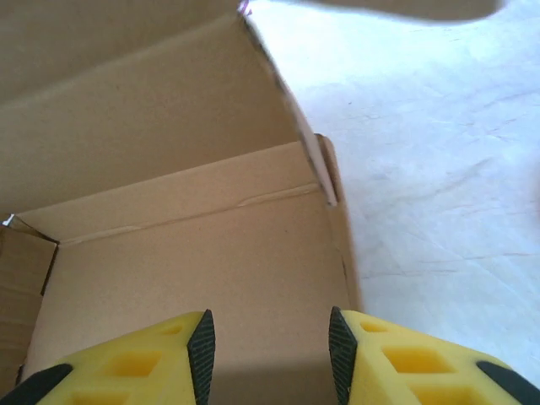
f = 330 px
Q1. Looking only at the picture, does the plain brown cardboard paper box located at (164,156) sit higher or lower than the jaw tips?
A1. Higher

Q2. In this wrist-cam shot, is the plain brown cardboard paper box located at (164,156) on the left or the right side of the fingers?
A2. Left

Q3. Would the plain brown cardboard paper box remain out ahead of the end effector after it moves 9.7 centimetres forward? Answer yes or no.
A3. Yes

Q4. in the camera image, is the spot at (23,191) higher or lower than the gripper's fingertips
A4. Higher

